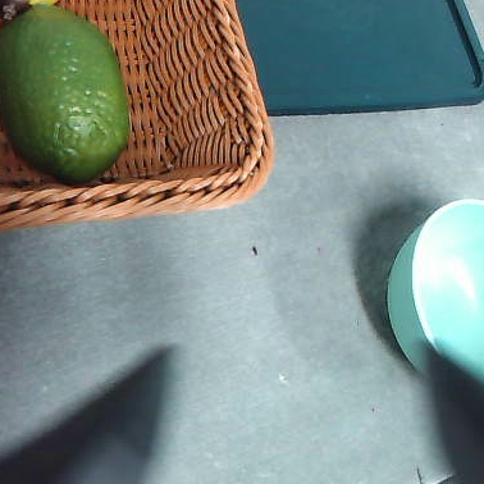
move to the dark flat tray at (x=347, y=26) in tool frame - right 3.5 cm; up 5.4 cm; forward 34.8 cm
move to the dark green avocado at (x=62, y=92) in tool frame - left 9.9 cm; up 3.5 cm; forward 13.9 cm
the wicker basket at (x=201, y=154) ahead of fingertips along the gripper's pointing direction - 18.9 cm
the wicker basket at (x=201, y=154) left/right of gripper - left
